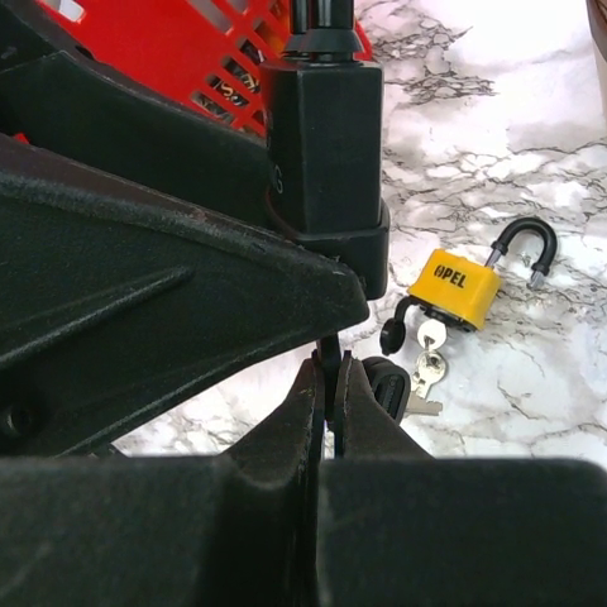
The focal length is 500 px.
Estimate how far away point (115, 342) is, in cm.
9.6
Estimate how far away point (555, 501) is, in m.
0.032
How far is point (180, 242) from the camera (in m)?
0.089
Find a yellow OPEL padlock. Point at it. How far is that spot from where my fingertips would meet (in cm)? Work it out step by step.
Where the fingertips would meet: pixel (337, 372), depth: about 14.9 cm
Yellow OPEL padlock: pixel (457, 290), depth: about 29.1 cm
Ahead = object depth - fingertip depth = 29.1 - 14.9 = 14.2 cm
Right of the fingertips: about 6.4 cm
Down from the fingertips: about -2.9 cm
Straight-line distance = sqrt(ahead^2 + right^2 + down^2) = sqrt(14.2^2 + 6.4^2 + (-2.9)^2) = 15.8 cm
